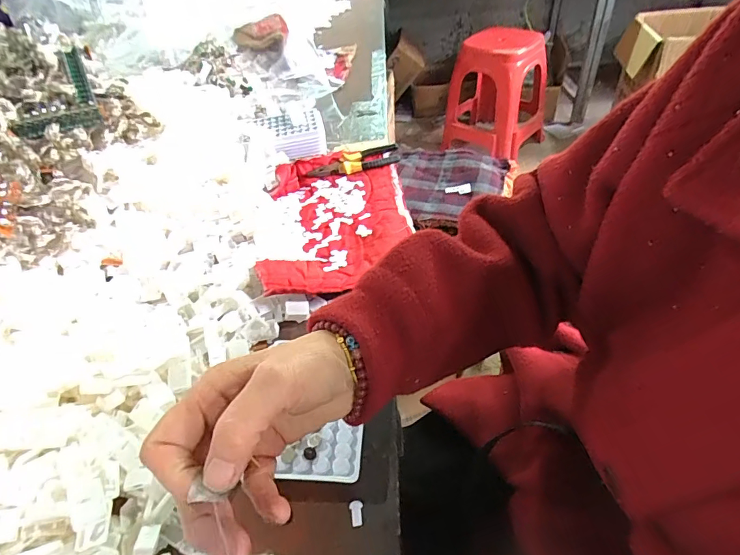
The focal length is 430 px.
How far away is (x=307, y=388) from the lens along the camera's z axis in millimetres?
223

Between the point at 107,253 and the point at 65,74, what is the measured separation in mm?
257

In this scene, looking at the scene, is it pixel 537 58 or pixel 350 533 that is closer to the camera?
pixel 350 533

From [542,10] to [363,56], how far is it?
1.49 meters

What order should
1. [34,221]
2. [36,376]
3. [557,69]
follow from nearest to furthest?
1. [36,376]
2. [34,221]
3. [557,69]

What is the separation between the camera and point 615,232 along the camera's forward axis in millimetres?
259

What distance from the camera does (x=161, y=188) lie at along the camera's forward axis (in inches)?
21.92

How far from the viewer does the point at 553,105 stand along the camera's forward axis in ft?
7.34

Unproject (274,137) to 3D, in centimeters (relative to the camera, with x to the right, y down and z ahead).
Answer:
(-14.6, -21.4, 66.2)

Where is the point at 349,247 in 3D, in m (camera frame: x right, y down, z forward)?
(-0.026, -0.037, 0.546)

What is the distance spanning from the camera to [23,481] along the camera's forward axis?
298mm

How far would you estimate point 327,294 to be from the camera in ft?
1.56

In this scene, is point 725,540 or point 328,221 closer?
point 725,540

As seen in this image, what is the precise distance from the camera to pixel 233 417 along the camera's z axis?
19.8cm

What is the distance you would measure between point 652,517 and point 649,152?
0.19m

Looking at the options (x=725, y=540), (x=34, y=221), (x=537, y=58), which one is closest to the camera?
(x=725, y=540)

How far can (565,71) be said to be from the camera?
7.347 feet

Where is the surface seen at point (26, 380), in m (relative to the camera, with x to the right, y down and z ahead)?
(-0.279, 0.083, 0.353)

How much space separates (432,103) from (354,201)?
201.7 cm

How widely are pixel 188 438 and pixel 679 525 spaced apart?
0.24 m

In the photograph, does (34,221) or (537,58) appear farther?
(537,58)

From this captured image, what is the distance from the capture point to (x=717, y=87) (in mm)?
203

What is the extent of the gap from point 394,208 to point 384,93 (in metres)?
0.43
